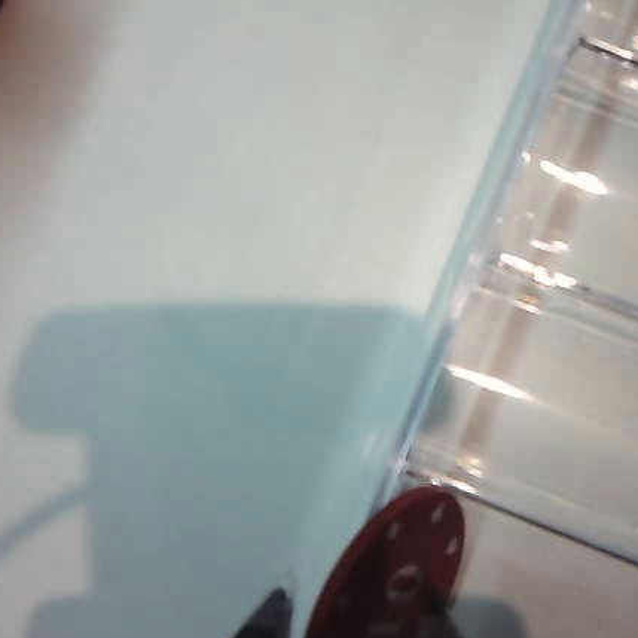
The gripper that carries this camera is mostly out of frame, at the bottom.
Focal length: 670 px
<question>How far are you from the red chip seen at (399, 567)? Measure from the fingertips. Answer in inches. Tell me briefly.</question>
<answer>approx 0.4 in</answer>
